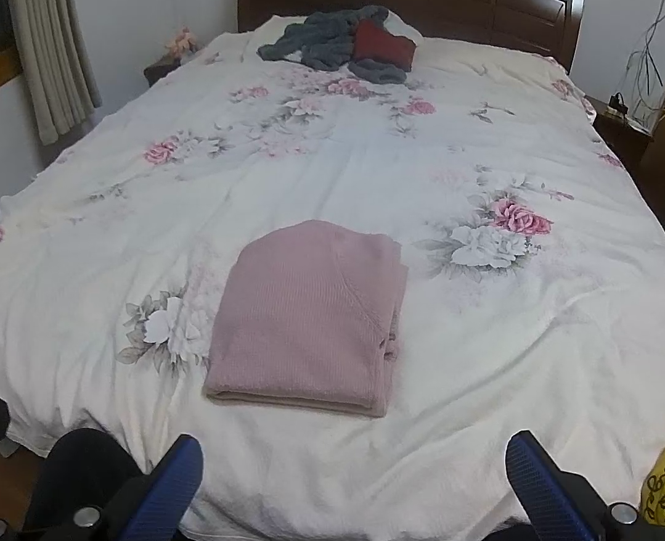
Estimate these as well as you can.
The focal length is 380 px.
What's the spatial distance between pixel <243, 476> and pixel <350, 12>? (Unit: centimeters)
Measured point to point, pixel <243, 476> and pixel <350, 12> are 177.2 centimeters apart.
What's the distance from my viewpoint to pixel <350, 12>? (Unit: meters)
Measured from the camera, pixel <350, 12> is 1.427 meters away.
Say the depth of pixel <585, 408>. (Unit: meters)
The distance between the lens and pixel <585, 408> is 0.371 meters.
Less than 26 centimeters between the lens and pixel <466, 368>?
no
